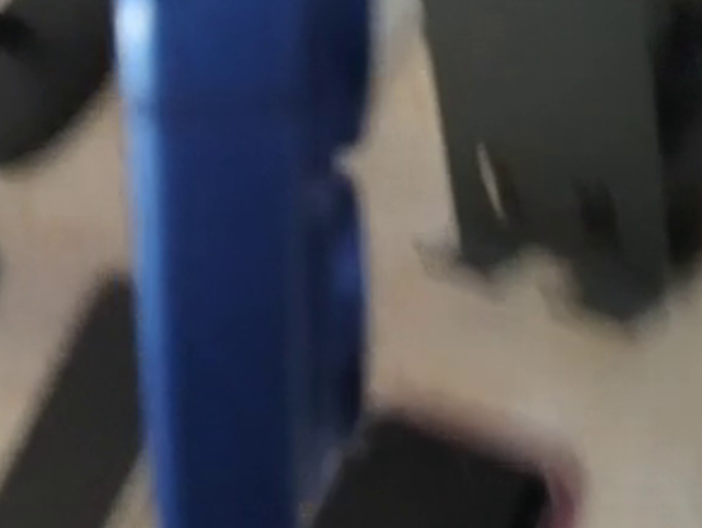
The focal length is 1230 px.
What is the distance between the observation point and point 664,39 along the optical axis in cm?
29.9

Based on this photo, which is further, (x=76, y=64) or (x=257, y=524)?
(x=76, y=64)

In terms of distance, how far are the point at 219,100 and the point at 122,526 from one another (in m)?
0.322

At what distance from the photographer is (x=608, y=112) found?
26.3 centimetres

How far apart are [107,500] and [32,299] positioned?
0.121m

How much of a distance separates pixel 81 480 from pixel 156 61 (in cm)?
34.1

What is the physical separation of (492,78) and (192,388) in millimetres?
240

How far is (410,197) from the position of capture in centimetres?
35.4

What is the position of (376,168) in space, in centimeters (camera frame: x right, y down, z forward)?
(0.8, -2.8, 36.8)

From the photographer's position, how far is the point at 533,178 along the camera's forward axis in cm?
29.1

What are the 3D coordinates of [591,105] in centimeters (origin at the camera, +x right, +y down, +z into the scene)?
(5.2, -3.4, 26.5)

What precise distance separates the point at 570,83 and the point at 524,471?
0.087 m

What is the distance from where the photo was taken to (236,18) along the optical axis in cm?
5.0

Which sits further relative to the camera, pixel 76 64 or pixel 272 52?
pixel 76 64

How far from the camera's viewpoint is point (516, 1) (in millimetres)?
269

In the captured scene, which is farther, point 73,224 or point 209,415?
point 73,224

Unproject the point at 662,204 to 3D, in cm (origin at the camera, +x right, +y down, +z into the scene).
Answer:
(6.6, -1.3, 26.2)

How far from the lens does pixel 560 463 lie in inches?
11.20

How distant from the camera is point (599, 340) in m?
0.294

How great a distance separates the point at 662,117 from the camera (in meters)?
0.295
